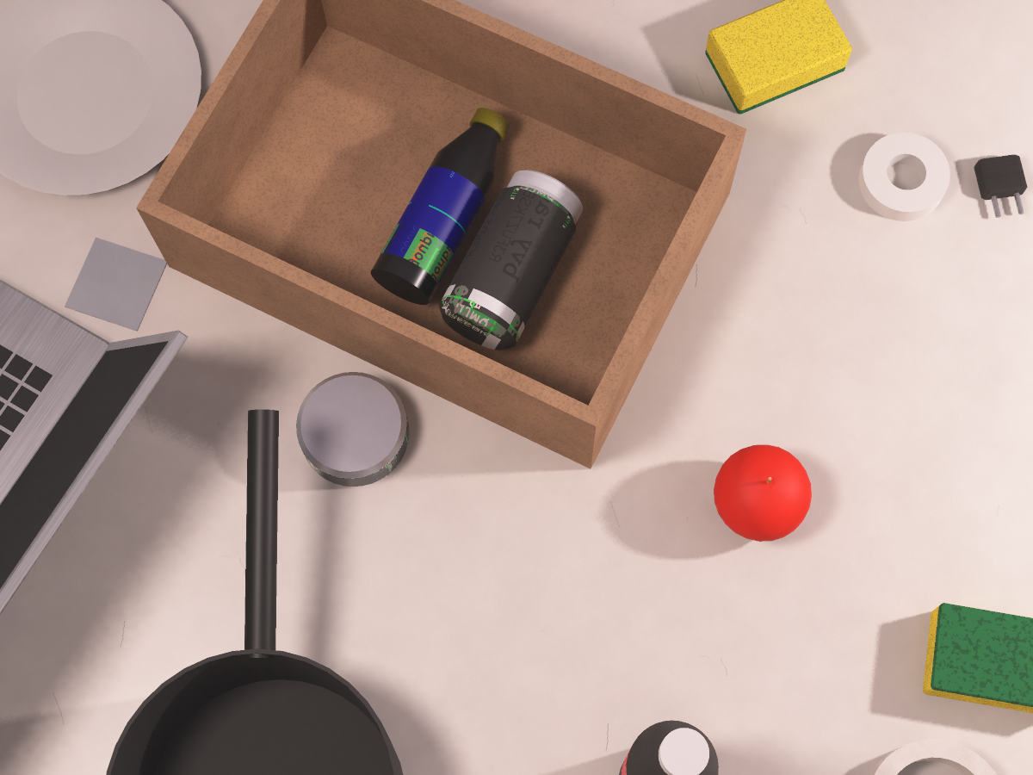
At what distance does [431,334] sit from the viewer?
4.097 ft

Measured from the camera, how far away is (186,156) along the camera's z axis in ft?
4.250

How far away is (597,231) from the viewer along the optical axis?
1397mm

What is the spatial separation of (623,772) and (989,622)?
300 millimetres

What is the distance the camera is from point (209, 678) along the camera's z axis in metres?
1.229

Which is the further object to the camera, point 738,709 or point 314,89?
point 314,89

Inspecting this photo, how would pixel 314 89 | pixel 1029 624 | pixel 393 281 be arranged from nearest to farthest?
pixel 1029 624 < pixel 393 281 < pixel 314 89

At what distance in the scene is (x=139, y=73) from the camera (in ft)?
4.735

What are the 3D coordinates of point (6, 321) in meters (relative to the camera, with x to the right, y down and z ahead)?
(-0.406, -0.052, 1.370)

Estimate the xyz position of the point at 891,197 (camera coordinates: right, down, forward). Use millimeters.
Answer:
(302, -153, 1386)

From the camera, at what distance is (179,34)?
1440mm

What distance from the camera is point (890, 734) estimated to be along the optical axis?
1.278 meters

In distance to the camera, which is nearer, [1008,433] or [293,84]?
[1008,433]

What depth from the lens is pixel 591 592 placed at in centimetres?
131.2

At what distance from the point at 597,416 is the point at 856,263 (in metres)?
0.296

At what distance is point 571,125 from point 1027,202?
0.377m

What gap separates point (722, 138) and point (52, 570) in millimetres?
608
